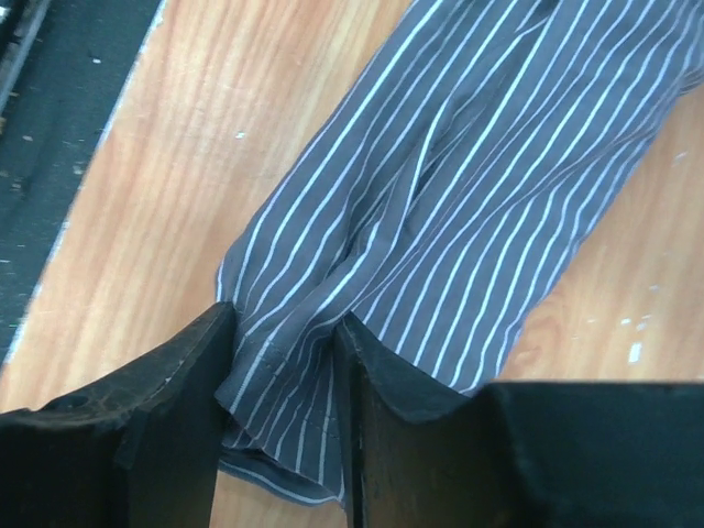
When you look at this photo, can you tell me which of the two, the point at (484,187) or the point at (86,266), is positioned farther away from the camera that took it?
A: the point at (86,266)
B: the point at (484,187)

B

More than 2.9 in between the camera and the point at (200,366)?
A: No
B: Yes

B

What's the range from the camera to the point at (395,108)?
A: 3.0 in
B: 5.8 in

B

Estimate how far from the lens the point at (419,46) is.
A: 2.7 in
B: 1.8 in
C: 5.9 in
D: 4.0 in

C

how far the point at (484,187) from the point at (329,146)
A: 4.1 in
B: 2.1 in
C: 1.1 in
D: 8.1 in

B

